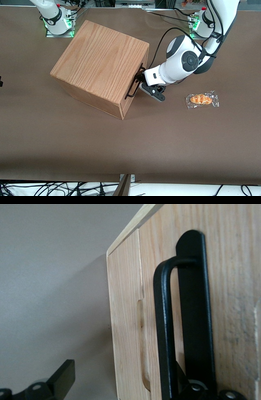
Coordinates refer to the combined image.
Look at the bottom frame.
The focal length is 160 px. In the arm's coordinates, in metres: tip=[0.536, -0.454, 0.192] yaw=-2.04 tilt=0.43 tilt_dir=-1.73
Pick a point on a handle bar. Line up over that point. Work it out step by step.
Handle bar: at (164, 326)
Where the gripper would land: (90, 326)
Gap right in the image ≈ 0.005 m
Gap up in the image ≈ 0.041 m
Image right, in the arm's axes = (cos(yaw), sin(yaw)) = (cos(-2.04), sin(-2.04)) = (-0.452, -0.892)
Image up, in the arm's axes = (-sin(yaw), cos(yaw)) = (0.892, -0.452)
Move = gap right × image right + gap up × image up = 0.005 × (-0.452, -0.892) + 0.041 × (0.892, -0.452) = (0.034, -0.023) m
New position = tip + move = (0.536, -0.454) + (0.034, -0.023) = (0.570, -0.477) m
Distance to move = √(0.034² + (-0.023)²) = 0.041 m
Lined up to begin with (within 0.02 m)? 0.041 ≥ 0.02, so no
